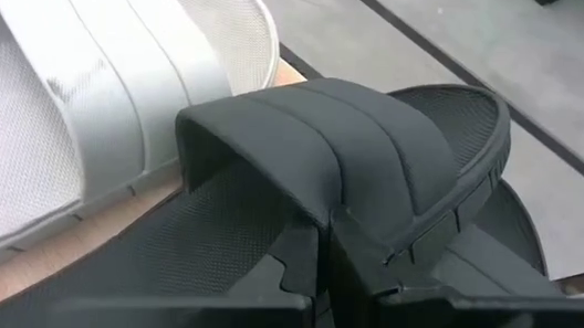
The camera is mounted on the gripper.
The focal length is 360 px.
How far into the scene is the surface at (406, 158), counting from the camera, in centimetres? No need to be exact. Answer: 14cm, roughly.
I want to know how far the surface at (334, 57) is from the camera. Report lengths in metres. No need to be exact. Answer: Roughly 1.51m from the viewpoint.
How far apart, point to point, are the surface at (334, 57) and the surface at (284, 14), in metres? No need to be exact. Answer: About 0.30m, straight-line.
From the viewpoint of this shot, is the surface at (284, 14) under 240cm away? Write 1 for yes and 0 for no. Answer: 1
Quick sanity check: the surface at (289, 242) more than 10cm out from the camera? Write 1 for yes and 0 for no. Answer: 0
